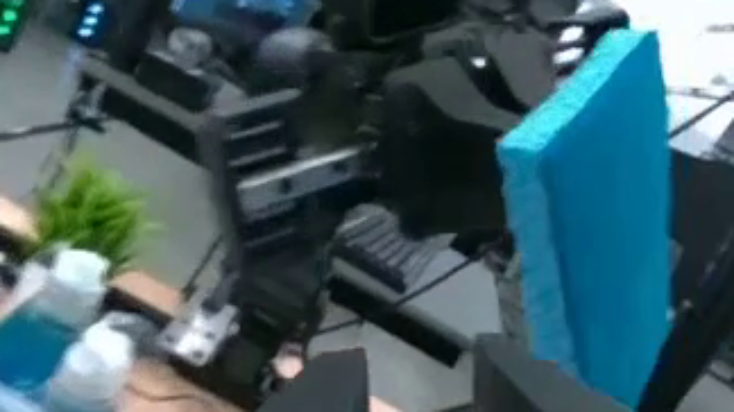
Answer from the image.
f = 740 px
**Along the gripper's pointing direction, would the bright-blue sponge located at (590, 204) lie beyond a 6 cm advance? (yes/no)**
yes

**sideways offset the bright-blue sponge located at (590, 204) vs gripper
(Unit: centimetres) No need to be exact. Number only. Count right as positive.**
+5

